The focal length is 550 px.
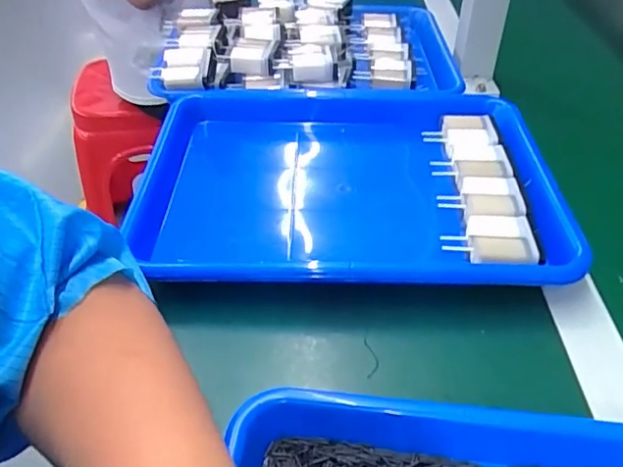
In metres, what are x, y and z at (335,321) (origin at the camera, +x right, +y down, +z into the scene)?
(0.016, 0.061, 0.384)

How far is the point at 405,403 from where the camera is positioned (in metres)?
0.299

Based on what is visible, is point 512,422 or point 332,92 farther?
point 332,92

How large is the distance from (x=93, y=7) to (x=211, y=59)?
22.59 inches

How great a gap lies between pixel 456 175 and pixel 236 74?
0.877 ft

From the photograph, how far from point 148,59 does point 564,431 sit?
96.7 centimetres

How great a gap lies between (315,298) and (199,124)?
0.822 ft

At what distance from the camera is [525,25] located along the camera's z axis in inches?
26.26

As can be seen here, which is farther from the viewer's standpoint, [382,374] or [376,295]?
[376,295]

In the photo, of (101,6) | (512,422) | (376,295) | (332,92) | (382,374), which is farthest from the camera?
(101,6)

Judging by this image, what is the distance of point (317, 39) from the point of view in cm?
61.8

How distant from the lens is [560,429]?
0.290 metres

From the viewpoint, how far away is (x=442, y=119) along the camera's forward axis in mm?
518

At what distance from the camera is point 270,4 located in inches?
28.04

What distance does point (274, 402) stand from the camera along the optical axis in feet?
0.994

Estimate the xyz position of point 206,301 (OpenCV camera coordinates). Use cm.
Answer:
(-7.5, 4.8, 39.3)

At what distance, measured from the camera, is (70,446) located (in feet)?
0.811

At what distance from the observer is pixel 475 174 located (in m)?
0.458

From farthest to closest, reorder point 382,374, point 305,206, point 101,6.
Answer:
1. point 101,6
2. point 305,206
3. point 382,374

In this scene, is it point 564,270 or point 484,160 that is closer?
point 564,270

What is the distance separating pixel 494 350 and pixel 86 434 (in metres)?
0.255

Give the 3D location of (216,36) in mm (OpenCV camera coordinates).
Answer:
(-110, -228, 642)

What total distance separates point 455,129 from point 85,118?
2.895 feet
